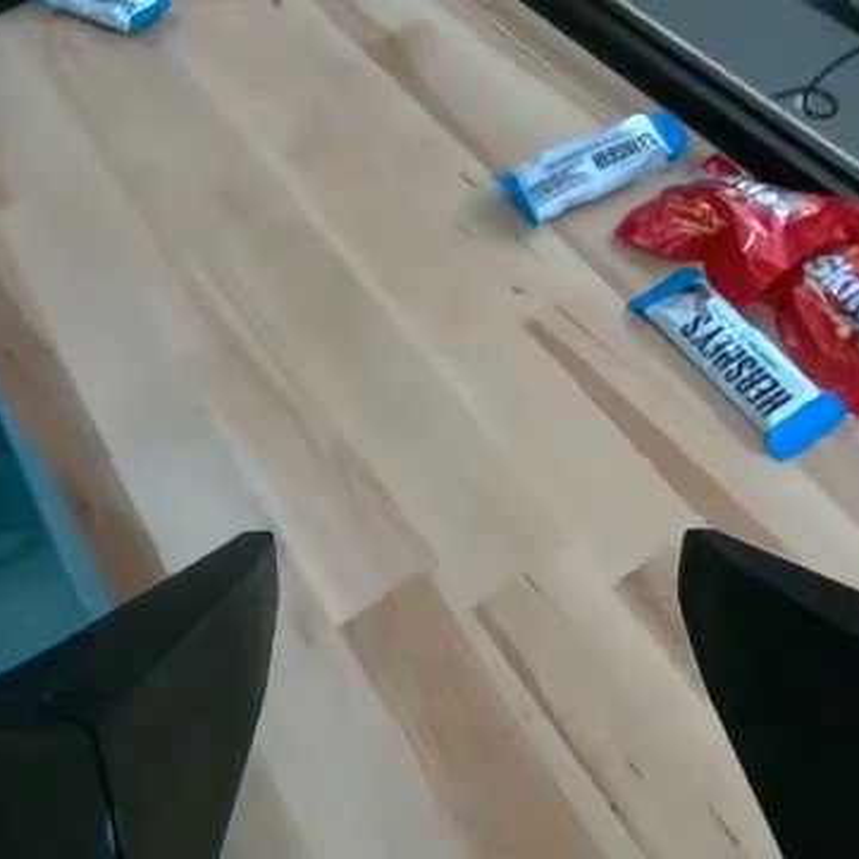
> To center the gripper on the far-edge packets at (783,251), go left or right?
Right
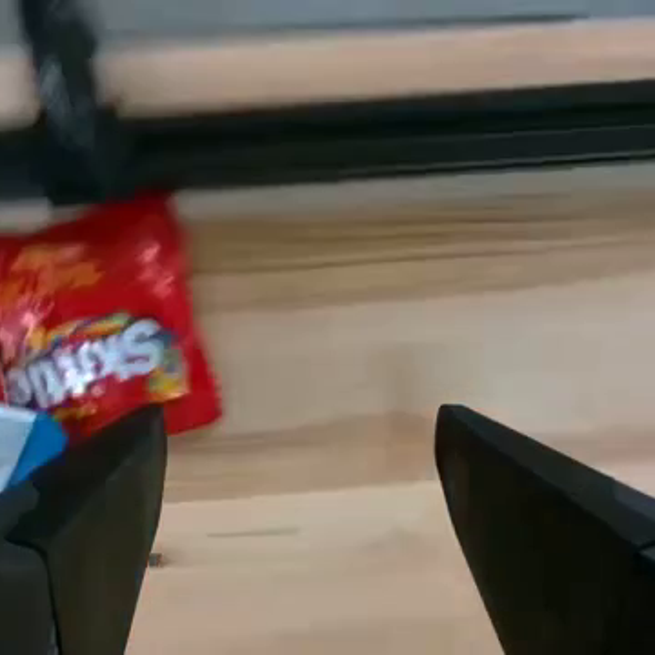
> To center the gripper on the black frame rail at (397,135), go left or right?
Right
